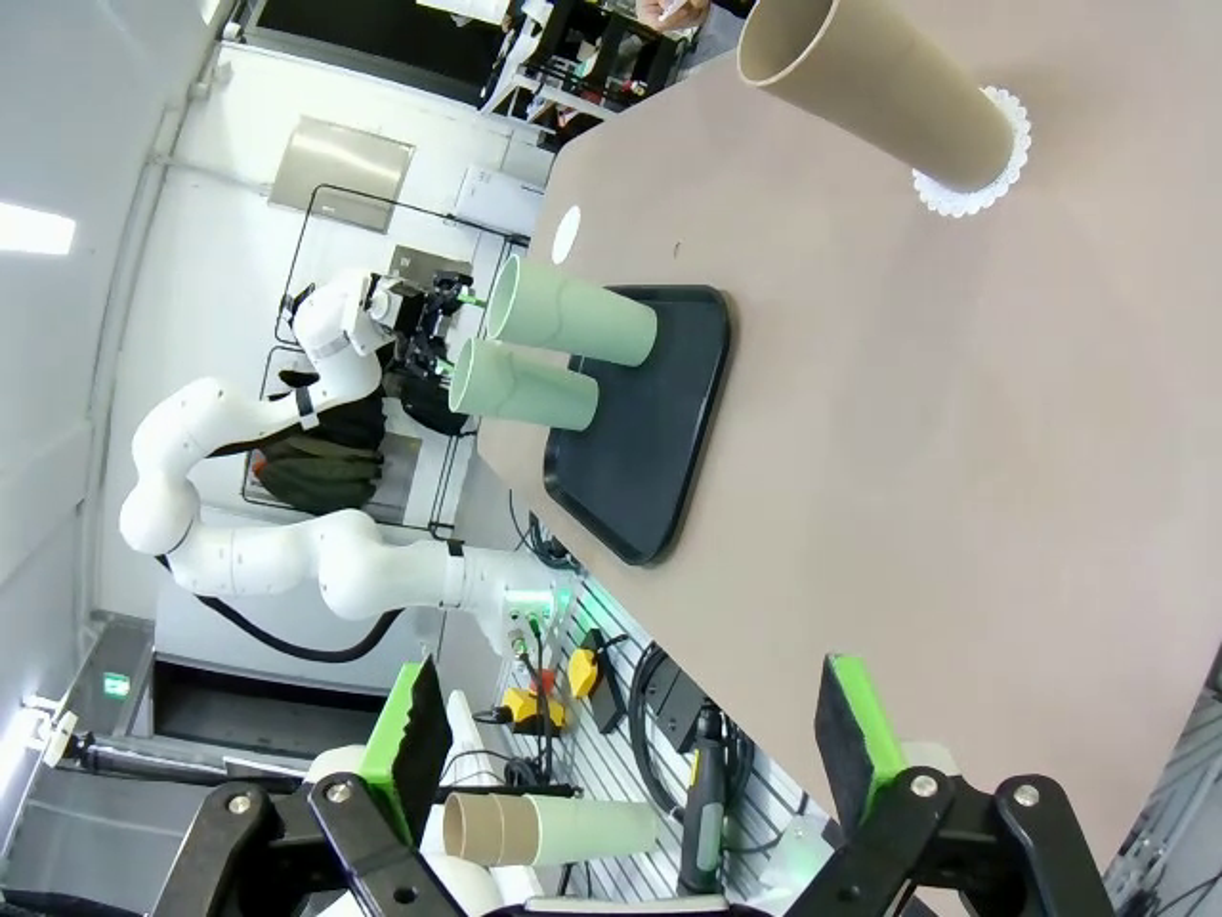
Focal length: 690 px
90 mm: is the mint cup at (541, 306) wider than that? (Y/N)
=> N
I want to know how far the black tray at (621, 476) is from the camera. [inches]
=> 28.0 in
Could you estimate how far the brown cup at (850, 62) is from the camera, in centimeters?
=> 27.4 cm
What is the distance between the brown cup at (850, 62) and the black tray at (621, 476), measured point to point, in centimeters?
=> 48.8 cm
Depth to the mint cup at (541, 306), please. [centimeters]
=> 62.7 cm
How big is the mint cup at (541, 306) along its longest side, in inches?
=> 6.9 in
